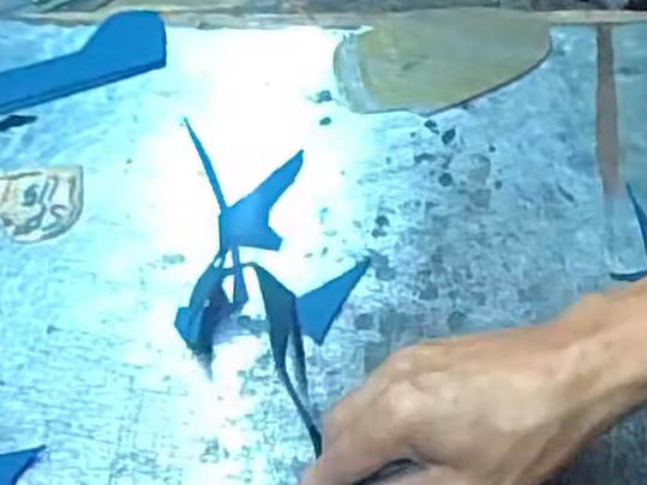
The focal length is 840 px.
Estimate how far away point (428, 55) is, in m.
0.572
